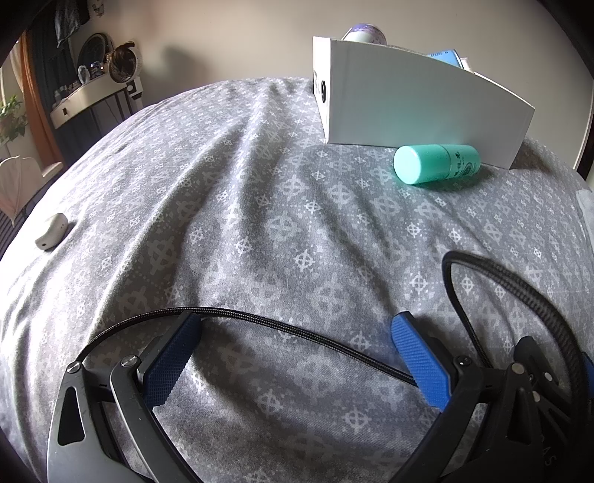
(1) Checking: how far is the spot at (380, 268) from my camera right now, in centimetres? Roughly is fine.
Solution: Close to 13 cm.
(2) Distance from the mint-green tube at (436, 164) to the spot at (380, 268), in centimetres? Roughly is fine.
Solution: 10 cm or so.
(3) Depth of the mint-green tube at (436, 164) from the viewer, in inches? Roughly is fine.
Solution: About 6 in.
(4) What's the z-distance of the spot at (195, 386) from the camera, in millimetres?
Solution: Its depth is about 87 mm.
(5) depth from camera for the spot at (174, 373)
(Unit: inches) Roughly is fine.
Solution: Looks like 3 in.
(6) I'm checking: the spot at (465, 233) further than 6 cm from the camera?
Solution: yes
